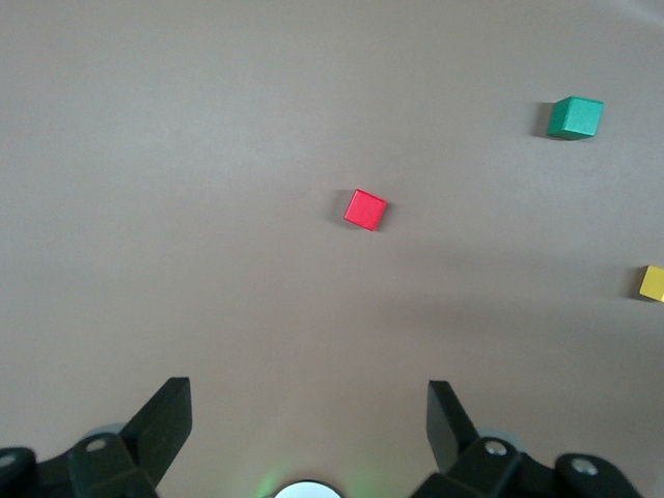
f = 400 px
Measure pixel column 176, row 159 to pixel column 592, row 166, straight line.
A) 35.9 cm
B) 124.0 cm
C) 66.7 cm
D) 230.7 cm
C)
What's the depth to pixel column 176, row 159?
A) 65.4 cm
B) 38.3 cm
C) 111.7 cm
A)
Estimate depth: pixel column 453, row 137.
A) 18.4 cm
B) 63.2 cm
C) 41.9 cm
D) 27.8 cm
B)
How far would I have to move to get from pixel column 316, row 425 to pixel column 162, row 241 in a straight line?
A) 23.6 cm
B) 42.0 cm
B)
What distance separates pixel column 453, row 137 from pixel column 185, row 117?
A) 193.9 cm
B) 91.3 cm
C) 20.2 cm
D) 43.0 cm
D)
